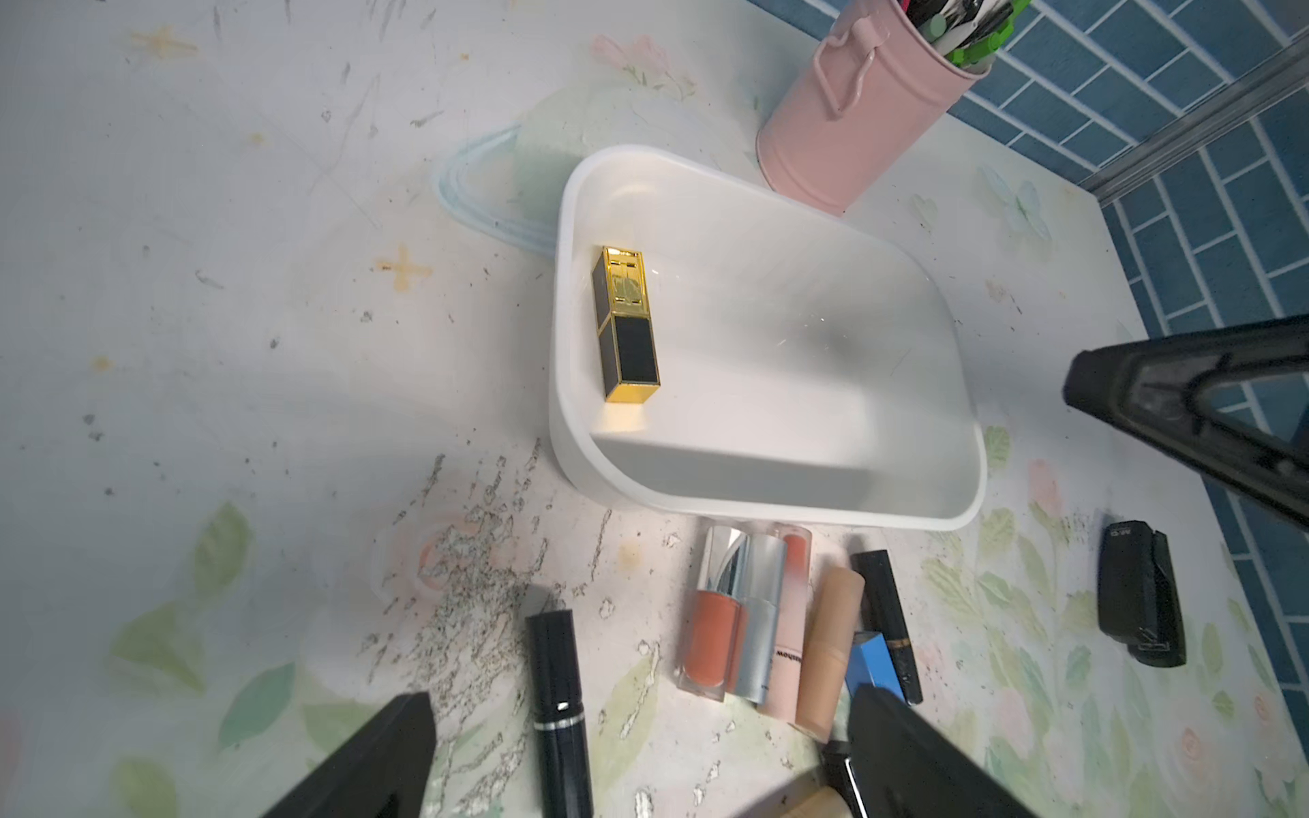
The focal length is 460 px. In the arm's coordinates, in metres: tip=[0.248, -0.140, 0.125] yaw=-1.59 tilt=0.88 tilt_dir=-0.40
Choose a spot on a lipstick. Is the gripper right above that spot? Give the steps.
Lipstick: at (556, 679)
Going straight down, the gripper lands at: (531, 653)
Gap right in the picture ≈ 0.010 m
Gap up in the picture ≈ -0.009 m
Picture right, in the arm's axes = (cos(yaw), sin(yaw)) = (cos(-1.59), sin(-1.59)) = (-0.019, -1.000)
Picture up, in the arm's axes = (-sin(yaw), cos(yaw)) = (1.000, -0.019)
Move = gap right * picture right + gap up * picture up = 0.010 * (-0.019, -1.000) + (-0.009) * (1.000, -0.019) = (-0.009, -0.010) m
New position = tip + move = (0.248, -0.140) + (-0.009, -0.010) = (0.239, -0.150) m
Distance to move = sqrt((-0.009)^2 + (-0.010)^2) = 0.013 m
Lined up (within 0.02 m)? 0.013 < 0.02, so yes
